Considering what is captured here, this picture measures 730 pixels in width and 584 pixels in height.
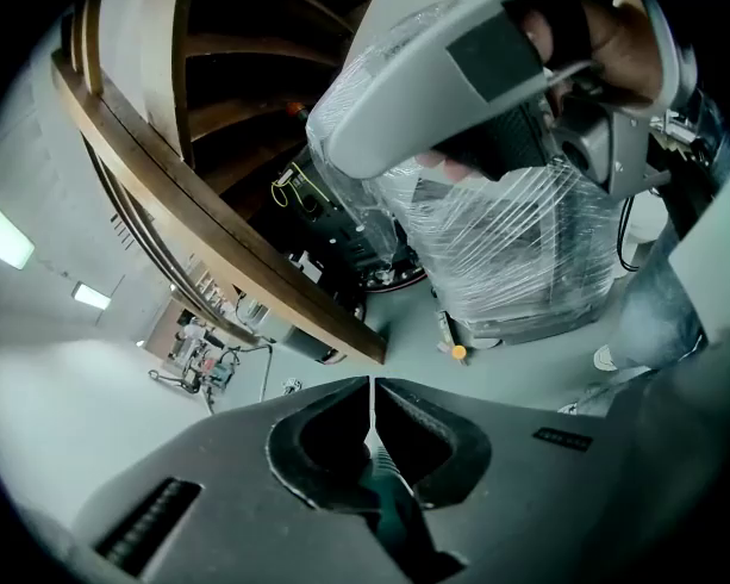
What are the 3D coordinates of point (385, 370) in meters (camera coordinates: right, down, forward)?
(0.121, 0.475, 1.041)

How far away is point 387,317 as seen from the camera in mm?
1258

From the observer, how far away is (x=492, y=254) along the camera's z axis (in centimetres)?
36.7

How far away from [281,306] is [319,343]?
0.553 metres

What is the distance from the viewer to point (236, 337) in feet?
7.286

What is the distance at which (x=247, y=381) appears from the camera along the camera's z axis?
1.982 meters

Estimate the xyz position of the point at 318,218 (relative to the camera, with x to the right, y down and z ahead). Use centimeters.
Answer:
(-28.3, -44.5, 103.7)

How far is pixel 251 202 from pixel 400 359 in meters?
1.315

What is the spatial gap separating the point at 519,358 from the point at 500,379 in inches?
5.32

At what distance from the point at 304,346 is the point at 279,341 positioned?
16.1 cm

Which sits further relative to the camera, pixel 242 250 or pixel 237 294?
pixel 237 294

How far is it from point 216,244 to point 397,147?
2.095ft

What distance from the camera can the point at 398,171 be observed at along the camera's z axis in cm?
29.3

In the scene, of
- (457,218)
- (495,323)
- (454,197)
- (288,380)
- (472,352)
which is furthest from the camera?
(288,380)

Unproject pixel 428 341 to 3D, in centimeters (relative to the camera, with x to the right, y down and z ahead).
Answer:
(36.2, 28.5, 98.3)

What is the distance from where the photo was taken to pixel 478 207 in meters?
0.297

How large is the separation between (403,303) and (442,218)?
0.934m

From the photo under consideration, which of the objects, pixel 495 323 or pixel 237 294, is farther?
pixel 237 294

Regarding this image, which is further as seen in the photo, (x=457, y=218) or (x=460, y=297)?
(x=460, y=297)

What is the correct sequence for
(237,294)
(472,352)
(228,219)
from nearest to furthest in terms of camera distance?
(228,219) < (472,352) < (237,294)

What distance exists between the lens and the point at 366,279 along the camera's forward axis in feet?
4.705

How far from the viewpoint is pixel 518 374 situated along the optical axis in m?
0.615

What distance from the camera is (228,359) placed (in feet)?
8.225
